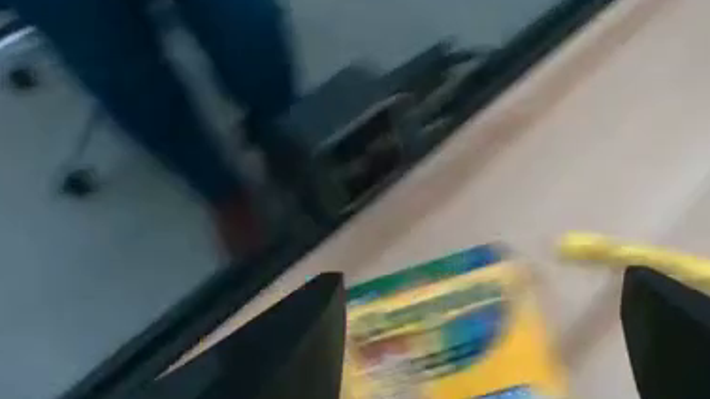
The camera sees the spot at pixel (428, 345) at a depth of 20.6 centimetres.
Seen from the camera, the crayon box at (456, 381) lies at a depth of 19.7 centimetres.
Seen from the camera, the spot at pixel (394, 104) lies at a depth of 24.7 centimetres.
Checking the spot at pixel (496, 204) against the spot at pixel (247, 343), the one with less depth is the spot at pixel (247, 343).
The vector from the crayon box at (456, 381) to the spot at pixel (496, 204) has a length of 10.1 centimetres.
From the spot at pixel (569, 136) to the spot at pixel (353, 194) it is 11.5 centimetres.
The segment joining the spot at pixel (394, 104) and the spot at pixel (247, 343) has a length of 18.0 centimetres.
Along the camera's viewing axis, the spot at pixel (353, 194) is 25.6 centimetres out.
